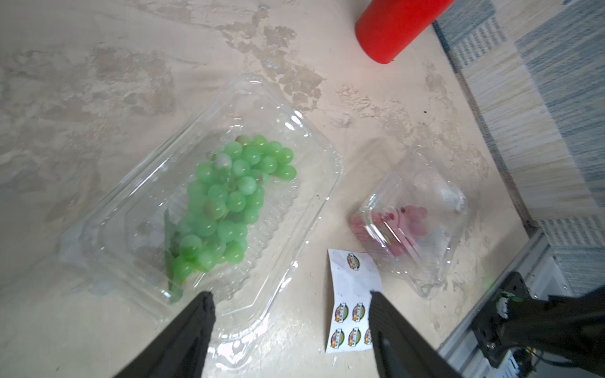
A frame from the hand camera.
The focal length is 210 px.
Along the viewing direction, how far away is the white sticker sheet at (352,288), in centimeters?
27.8 cm from the camera.

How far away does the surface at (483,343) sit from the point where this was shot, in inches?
Roughly 13.6 in.

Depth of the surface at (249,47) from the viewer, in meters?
I'd estimate 0.316 m.

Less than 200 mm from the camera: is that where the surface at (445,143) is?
No.

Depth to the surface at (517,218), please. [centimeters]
50.9 cm or so.

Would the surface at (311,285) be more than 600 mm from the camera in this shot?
No.

